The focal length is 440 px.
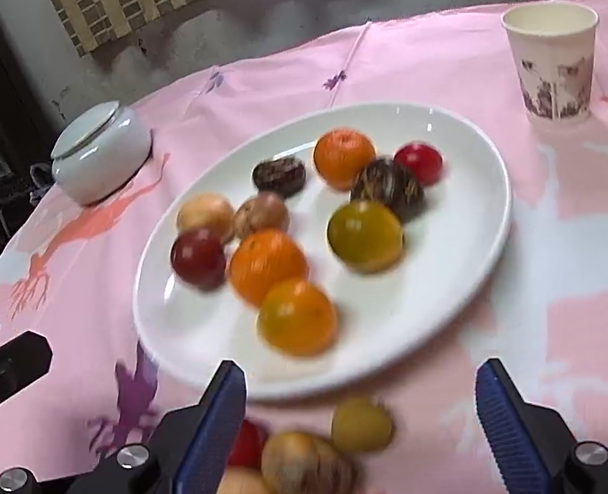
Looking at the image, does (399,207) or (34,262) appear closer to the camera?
(399,207)

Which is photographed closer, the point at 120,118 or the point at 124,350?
the point at 124,350

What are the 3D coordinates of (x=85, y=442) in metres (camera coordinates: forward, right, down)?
(0.257, -0.155, 0.132)

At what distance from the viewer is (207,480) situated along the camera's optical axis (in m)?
0.087

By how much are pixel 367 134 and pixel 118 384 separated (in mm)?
266

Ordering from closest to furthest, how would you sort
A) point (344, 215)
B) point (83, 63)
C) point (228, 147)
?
1. point (344, 215)
2. point (228, 147)
3. point (83, 63)

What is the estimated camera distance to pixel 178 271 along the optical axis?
0.283 meters

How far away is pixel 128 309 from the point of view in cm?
32.9

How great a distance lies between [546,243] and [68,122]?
161.4 cm

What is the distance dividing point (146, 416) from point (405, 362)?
16.5cm

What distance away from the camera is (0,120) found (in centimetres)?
117.4

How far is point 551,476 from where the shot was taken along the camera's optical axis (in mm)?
65

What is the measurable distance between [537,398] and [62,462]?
0.302 m

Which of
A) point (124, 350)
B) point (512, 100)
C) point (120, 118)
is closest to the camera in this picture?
point (124, 350)

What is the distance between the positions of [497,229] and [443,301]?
4.6 cm

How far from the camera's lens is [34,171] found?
1216 mm

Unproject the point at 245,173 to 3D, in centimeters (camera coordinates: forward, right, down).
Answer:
(36.7, -5.0, -6.2)

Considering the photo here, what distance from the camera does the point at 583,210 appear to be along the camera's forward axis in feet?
0.730

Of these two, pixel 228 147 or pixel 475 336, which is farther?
pixel 228 147

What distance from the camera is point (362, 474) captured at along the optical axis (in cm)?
18.1

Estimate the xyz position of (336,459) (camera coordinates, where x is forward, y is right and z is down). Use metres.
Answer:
(0.172, 0.012, 0.090)

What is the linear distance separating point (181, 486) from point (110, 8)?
3.827 feet

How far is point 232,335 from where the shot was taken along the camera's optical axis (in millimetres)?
264
